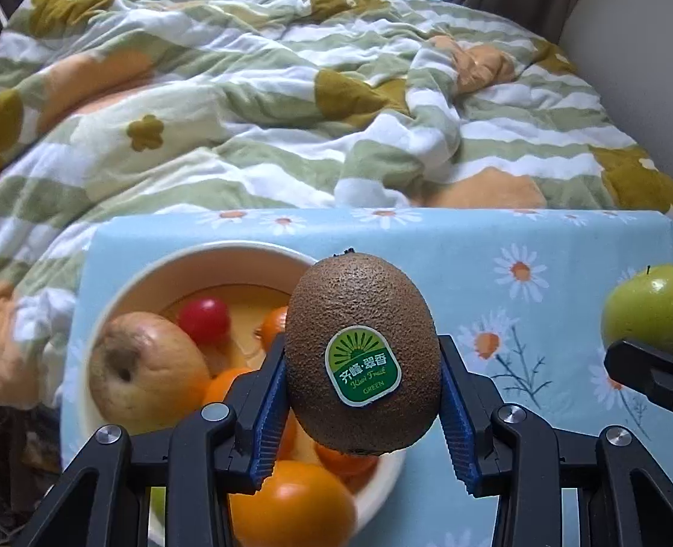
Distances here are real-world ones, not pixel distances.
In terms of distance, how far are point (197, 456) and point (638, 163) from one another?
79.6 centimetres

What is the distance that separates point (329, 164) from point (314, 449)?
450 millimetres

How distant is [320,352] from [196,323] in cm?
14.2

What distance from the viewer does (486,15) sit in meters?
0.92

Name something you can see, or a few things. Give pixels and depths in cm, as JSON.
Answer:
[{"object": "green apple", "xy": [654, 311], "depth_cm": 10.3}, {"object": "brown kiwi", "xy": [362, 350], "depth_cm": 9.7}, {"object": "cream fruit bowl", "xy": [223, 256], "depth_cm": 23.7}, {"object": "pale apple", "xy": [145, 377], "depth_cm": 15.9}]

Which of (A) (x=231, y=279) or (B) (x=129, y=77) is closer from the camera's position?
(A) (x=231, y=279)

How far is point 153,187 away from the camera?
20.32 inches

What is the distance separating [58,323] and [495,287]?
51.2 centimetres

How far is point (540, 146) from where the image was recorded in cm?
62.3

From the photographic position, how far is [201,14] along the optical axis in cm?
61.5

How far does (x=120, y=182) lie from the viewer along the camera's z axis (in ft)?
1.70

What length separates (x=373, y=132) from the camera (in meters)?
0.50

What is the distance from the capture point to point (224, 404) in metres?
0.09

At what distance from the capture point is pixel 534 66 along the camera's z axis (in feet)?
2.56

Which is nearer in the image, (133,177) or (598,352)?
(598,352)

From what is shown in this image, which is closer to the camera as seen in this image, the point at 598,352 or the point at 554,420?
the point at 554,420

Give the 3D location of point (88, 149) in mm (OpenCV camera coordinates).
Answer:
(-412, -193, 486)

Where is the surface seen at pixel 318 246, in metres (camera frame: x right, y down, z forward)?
(-0.014, -0.020, 0.282)
